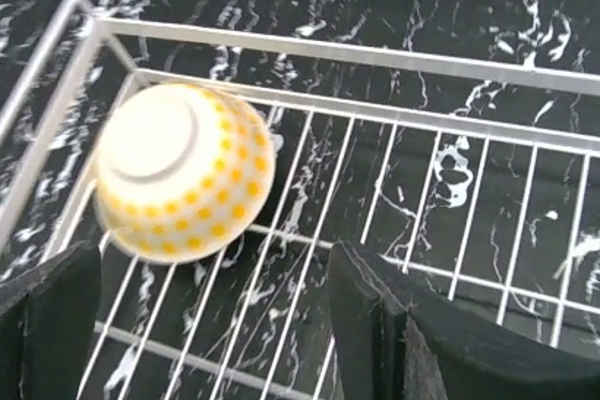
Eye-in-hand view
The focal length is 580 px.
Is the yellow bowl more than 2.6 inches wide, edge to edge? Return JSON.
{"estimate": true}

